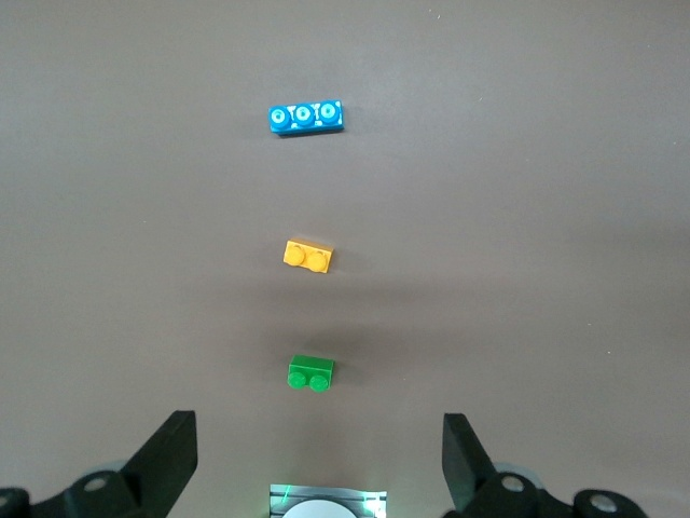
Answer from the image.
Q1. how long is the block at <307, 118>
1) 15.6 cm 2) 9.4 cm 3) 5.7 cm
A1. 2

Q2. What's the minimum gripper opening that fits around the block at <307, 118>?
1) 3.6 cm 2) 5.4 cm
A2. 1

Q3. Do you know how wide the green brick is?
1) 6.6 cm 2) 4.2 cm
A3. 2

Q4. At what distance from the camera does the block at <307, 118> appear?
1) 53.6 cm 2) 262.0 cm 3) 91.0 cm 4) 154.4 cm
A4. 1

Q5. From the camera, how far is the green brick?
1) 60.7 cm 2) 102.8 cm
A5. 1

